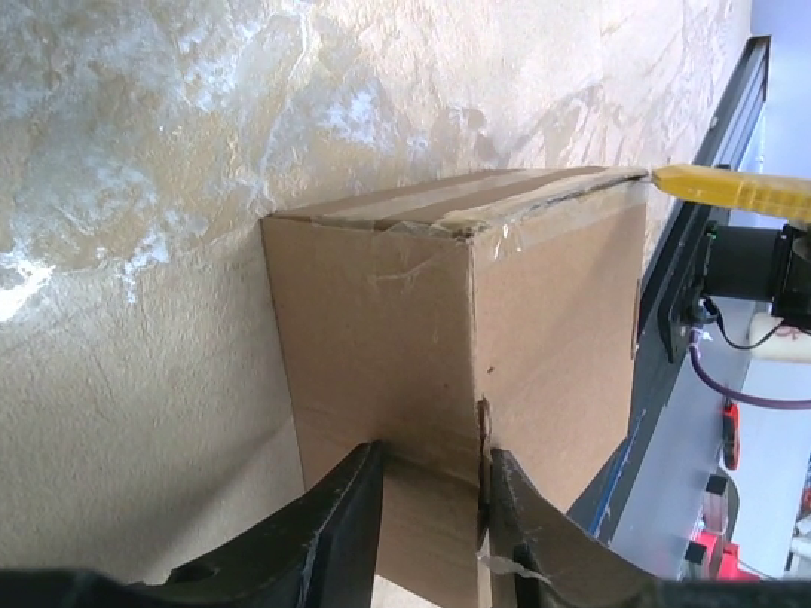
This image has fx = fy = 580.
- L/R of the yellow blade w.r.t. gripper: right
- left/right shift for the box near (x=456, y=312): 0.7 cm right
- fingertip approach distance the yellow blade: 5.4 cm
